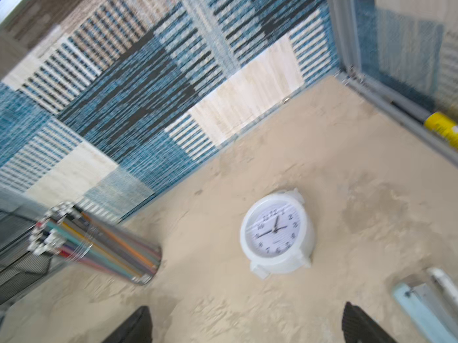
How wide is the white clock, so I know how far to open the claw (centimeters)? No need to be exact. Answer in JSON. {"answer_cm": 11}
